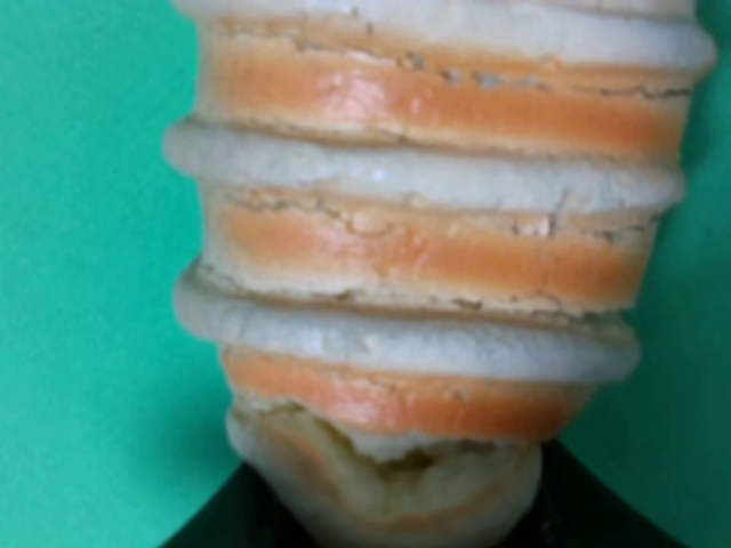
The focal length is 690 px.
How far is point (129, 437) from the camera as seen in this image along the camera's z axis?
130 mm

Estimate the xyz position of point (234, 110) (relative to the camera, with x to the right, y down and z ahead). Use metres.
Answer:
(-0.014, -0.018, 0.077)

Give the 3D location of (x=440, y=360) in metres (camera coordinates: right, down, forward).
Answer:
(0.008, 0.009, 0.071)

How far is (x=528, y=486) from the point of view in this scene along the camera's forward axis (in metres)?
0.081

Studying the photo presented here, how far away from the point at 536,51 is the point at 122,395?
96mm

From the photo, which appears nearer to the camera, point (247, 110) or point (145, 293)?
point (247, 110)

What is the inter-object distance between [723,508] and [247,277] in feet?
0.335

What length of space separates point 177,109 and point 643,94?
0.236 ft

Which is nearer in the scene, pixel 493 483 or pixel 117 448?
pixel 493 483

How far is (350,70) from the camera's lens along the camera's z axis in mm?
71

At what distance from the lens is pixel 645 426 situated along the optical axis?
4.88 inches

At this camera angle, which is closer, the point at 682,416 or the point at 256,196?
the point at 256,196

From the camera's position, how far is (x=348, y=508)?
0.076 m

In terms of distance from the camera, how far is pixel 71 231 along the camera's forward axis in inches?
4.74

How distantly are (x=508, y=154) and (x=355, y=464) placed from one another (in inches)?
1.45

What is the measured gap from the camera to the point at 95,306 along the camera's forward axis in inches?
4.87

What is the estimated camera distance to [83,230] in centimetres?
12.0

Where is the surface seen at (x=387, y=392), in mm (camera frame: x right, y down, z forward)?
(2, 13, 73)

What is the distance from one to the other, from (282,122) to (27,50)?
0.063 meters

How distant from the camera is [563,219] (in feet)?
0.239

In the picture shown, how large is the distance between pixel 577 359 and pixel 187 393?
0.249 feet
